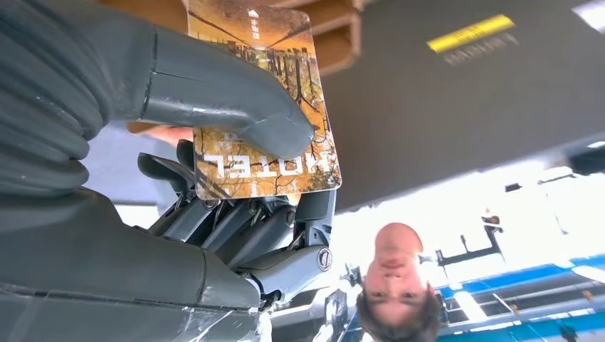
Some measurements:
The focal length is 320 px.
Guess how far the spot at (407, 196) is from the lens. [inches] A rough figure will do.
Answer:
The spot at (407, 196) sits 11 inches from the camera.
